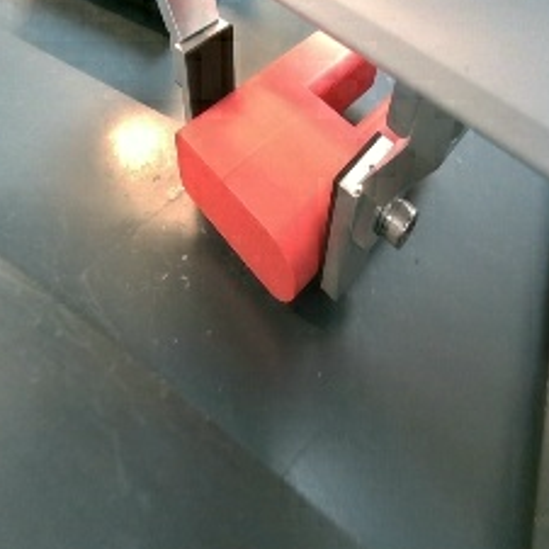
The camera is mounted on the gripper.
measured depth of the spot at pixel (319,103) (metres) ... 0.150
direct distance the spot at pixel (525,321)–the spot at pixel (103,112) (metres) ... 0.202
the spot at pixel (297,146) depth (from camera) (metres) ... 0.135
Euclidean distance the spot at pixel (319,103) to the spot at pixel (297,146) (metres) ... 0.024
farthest of the spot at pixel (103,112) and the spot at pixel (525,321) ... spot at pixel (103,112)
measured distance the spot at pixel (484,355) to the spot at pixel (210,13) (metres) ... 0.138
